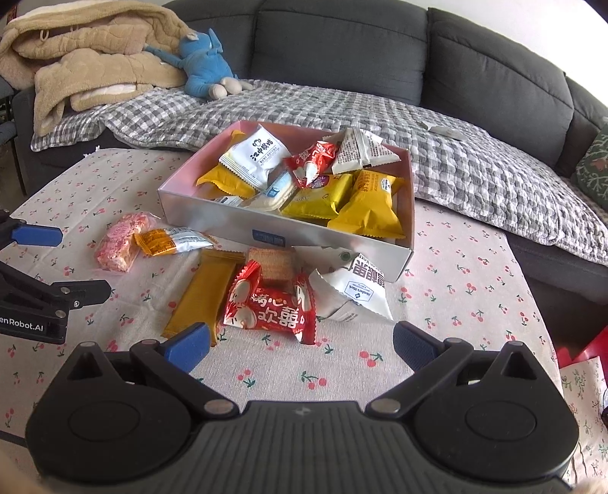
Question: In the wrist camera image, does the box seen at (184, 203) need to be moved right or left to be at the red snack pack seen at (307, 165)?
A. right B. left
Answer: A.

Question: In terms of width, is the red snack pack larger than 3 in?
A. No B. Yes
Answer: A.

